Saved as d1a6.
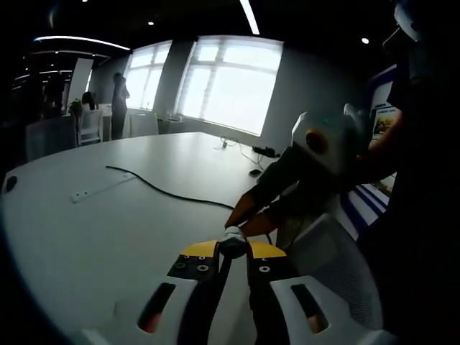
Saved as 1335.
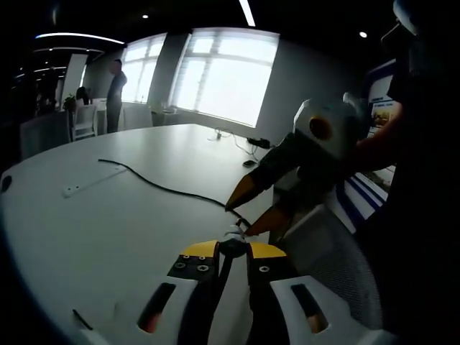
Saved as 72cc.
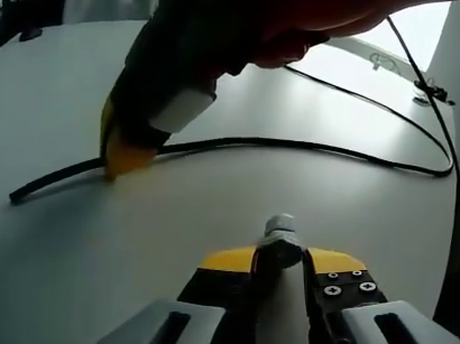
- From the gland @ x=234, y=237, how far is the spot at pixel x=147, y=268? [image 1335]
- 23.4 centimeters
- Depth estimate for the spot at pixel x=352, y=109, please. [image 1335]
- 11.2 centimeters
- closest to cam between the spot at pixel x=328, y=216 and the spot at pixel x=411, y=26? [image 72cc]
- the spot at pixel x=328, y=216
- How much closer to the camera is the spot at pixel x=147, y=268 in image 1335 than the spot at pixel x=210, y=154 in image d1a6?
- 92.7 centimeters
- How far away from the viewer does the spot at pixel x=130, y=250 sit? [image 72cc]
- 12.0 centimeters
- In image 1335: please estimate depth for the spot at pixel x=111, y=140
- 74.7 centimeters
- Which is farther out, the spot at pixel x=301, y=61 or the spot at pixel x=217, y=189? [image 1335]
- the spot at pixel x=301, y=61
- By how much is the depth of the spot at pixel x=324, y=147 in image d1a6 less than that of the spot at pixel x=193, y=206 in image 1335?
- 31.4 centimeters
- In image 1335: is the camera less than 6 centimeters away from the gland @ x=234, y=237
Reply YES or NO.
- NO
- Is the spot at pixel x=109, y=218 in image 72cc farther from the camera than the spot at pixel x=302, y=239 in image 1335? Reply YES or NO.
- NO
